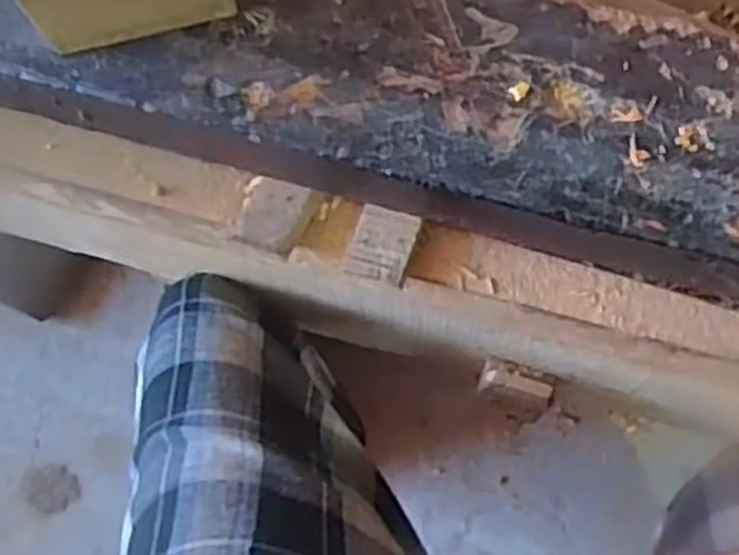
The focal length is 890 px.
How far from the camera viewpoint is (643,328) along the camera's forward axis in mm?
481

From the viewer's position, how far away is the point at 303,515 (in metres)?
0.508

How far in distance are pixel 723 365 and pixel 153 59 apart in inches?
13.88

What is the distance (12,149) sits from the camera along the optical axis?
1.771 feet

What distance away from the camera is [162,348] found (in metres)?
0.609

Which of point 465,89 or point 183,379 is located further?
point 183,379

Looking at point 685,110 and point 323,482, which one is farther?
point 323,482

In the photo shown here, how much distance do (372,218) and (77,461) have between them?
75.3 cm

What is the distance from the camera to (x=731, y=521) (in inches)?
23.57

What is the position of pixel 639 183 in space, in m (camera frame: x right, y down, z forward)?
(0.138, -0.048, 0.437)

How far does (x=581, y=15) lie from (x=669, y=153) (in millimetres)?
92

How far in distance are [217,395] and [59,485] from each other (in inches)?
25.02

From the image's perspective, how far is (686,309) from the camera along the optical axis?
48.2 centimetres

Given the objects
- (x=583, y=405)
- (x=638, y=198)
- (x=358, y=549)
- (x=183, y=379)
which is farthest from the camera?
(x=583, y=405)

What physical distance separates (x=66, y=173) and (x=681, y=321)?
14.27 inches

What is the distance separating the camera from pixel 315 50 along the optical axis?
0.470 m

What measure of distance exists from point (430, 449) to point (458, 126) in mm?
678

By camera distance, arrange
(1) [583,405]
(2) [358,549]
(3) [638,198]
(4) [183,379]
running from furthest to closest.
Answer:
(1) [583,405] > (4) [183,379] > (2) [358,549] > (3) [638,198]

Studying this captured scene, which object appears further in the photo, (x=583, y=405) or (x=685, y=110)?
(x=583, y=405)

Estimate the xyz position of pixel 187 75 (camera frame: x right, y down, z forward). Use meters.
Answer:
(-0.095, -0.109, 0.472)

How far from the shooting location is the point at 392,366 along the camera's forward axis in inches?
41.82

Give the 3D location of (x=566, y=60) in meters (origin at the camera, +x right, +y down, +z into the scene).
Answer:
(0.106, -0.116, 0.457)

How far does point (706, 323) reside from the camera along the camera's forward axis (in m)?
0.478
